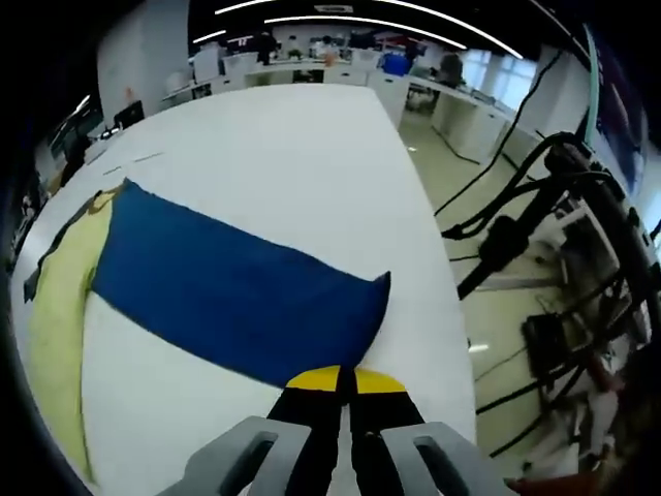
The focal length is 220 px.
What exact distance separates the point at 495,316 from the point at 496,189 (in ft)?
5.205

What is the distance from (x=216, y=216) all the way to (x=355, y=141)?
239 millimetres

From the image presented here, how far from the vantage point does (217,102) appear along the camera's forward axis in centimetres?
50.3

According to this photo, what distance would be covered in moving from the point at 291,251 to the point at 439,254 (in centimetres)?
12.7

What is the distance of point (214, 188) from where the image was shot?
0.214m

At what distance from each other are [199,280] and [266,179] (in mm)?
143

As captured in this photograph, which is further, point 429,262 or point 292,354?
point 429,262

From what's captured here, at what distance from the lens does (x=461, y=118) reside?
74.69 inches

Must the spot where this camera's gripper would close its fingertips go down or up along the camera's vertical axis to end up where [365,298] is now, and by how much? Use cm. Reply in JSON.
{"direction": "up", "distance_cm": 3.4}

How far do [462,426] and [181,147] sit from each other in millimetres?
552

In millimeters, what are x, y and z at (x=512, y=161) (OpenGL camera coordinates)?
(2703, 1661, -2380)

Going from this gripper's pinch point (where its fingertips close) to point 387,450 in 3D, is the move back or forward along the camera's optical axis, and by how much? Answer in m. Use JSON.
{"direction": "back", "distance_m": 0.081}

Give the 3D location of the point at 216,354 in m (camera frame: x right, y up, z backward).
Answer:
(-0.080, -0.056, -0.116)

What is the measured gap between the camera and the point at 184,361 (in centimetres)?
11.1

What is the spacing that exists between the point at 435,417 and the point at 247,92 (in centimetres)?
97.3

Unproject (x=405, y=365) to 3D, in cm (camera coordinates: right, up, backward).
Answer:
(4.1, -6.4, -12.7)

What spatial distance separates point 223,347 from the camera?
11.8cm

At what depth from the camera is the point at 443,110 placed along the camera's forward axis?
7.117ft

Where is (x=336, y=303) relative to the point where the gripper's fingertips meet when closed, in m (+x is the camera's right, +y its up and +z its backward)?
(-0.015, 0.032, -0.013)

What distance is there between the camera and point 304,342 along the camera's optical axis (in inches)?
4.82

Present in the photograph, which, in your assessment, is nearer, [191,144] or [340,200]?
[340,200]

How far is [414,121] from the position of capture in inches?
107.42

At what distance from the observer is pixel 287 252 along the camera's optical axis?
0.518 ft

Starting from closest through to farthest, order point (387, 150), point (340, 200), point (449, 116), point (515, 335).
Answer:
point (340, 200)
point (387, 150)
point (515, 335)
point (449, 116)

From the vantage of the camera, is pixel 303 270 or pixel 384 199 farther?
pixel 384 199

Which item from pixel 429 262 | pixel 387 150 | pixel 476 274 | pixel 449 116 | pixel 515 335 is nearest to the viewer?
pixel 429 262

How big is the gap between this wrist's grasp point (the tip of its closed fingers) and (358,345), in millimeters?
10
